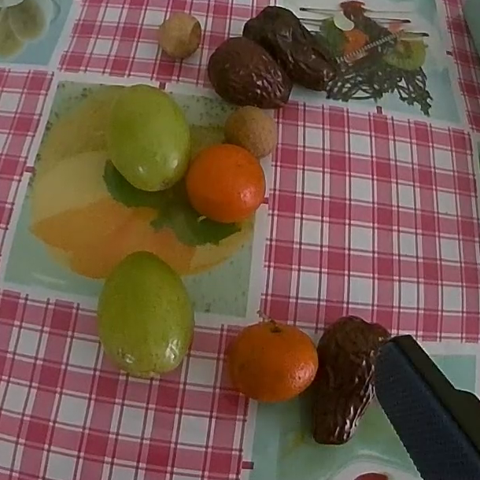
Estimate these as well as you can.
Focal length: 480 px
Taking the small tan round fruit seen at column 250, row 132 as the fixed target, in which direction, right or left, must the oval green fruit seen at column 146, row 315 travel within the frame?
Right.
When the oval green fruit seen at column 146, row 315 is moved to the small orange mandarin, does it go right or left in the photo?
Right.
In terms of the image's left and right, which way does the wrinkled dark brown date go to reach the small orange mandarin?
Left.
